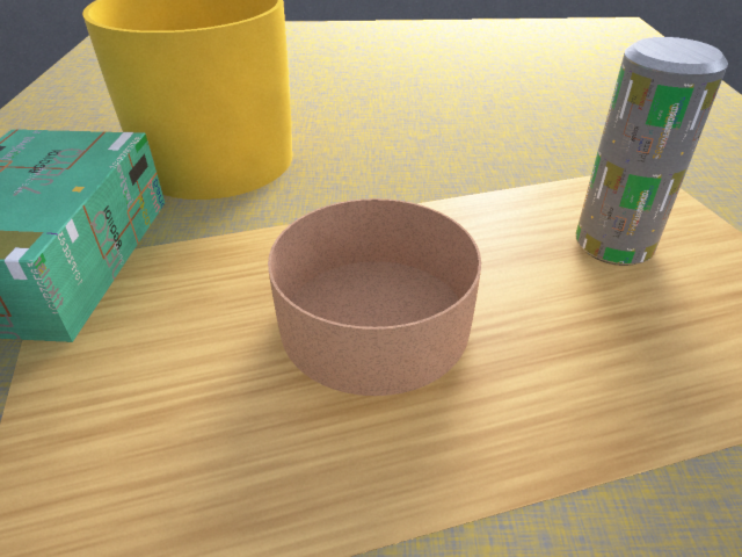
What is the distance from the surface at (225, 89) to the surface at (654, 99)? 27 cm
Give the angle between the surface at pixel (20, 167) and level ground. 0°
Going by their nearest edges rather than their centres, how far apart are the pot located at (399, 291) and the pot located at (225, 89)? 12 cm
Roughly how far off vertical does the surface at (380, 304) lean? 90°
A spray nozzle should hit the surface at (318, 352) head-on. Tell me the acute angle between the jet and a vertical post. 89°
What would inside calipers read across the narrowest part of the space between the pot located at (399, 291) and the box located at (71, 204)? 12 cm
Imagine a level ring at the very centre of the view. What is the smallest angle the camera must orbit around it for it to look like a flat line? 40°
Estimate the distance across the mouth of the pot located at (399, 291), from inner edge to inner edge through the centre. 11 cm
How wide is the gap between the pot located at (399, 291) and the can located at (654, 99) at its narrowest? 10 cm
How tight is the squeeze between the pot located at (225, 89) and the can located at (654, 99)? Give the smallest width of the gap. 24 cm
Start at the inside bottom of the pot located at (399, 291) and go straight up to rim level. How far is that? 5 cm
